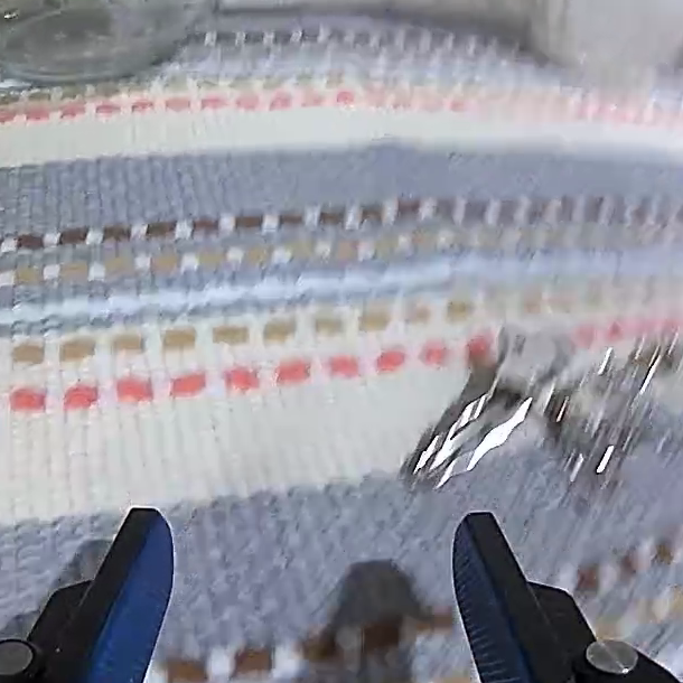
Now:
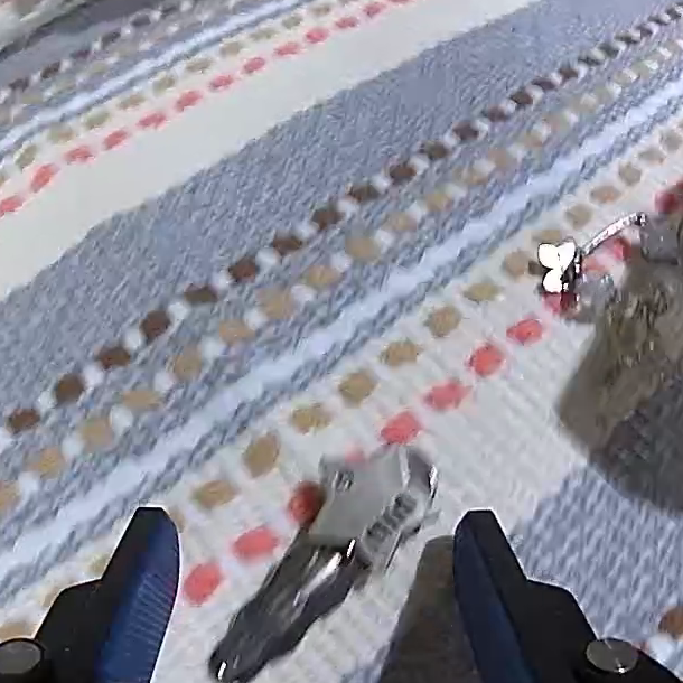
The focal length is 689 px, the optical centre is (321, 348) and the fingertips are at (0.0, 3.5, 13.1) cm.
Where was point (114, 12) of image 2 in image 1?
[417, 24]
